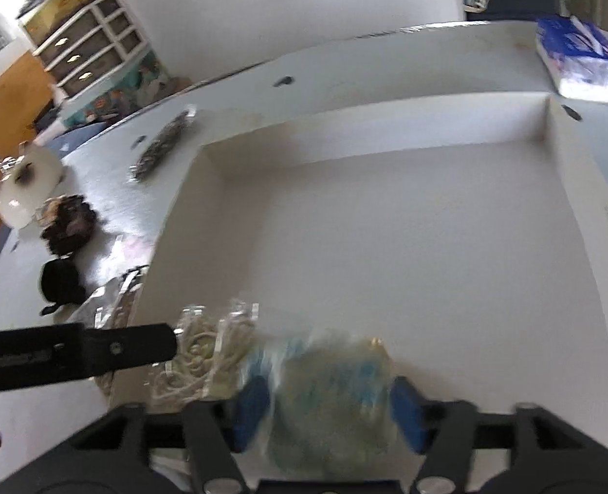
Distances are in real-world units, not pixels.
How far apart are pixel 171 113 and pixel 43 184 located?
0.316 meters

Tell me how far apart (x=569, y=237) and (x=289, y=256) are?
0.691 feet

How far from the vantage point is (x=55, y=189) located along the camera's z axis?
0.617 meters

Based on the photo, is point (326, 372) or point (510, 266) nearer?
point (326, 372)

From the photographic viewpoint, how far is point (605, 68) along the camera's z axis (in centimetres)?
23.5

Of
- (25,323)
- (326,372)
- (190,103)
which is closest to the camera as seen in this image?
(326,372)

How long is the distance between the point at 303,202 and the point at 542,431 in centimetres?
26.3

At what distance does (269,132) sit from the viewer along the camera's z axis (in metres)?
0.315

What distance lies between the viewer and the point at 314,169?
0.329 m

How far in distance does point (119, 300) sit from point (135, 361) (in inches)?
8.40

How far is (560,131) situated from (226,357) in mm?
296

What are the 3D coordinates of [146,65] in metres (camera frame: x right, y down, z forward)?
(-0.623, -0.729, 1.210)

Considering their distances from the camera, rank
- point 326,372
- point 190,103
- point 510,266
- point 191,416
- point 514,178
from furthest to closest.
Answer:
point 190,103 > point 514,178 > point 510,266 > point 326,372 > point 191,416

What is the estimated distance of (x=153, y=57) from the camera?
1.245 metres

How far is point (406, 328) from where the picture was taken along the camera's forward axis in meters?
0.214

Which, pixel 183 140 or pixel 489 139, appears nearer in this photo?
pixel 489 139

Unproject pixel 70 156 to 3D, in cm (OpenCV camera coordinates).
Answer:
(-52.9, -22.1, 68.4)

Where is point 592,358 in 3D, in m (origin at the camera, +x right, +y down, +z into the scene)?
(0.171, 0.061, 0.157)

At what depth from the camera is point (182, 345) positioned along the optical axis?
23.2 centimetres

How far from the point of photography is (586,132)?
0.826ft

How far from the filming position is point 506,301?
199 mm

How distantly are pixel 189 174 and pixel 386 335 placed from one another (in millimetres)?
221

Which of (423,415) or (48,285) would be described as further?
(48,285)
